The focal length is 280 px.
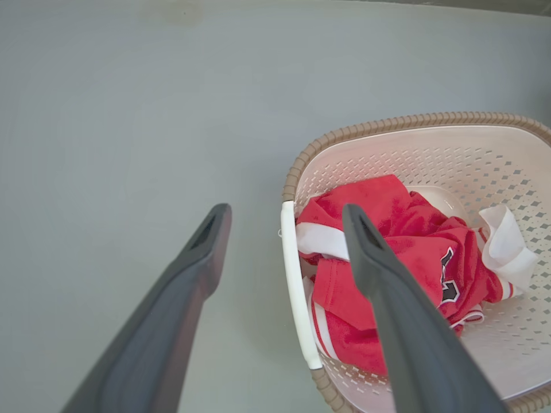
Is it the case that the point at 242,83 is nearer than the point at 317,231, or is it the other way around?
the point at 317,231

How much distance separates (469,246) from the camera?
267mm

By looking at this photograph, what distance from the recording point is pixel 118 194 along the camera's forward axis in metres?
0.307

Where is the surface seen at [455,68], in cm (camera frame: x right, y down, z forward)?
(27.4, -21.0, 40.6)

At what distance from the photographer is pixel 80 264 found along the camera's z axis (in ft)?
0.937

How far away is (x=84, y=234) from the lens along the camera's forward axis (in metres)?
0.293

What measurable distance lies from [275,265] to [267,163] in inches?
4.72

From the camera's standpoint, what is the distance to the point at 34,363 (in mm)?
260

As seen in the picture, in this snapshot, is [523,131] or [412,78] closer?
[523,131]

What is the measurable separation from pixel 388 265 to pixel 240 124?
0.995 feet

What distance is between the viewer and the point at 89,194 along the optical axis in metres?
0.304

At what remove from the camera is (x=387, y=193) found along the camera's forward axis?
281 millimetres

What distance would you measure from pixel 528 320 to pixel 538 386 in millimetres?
83

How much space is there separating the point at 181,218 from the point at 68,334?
15.5 cm

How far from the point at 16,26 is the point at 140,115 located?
226 millimetres

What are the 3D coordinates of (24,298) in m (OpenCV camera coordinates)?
(-0.251, 0.093, 0.272)

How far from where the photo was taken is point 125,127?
327 mm

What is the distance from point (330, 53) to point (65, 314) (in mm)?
448

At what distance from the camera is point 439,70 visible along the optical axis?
402 millimetres

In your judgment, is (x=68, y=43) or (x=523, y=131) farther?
(x=68, y=43)

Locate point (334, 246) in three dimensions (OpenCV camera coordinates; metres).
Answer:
(0.045, 0.030, 0.213)
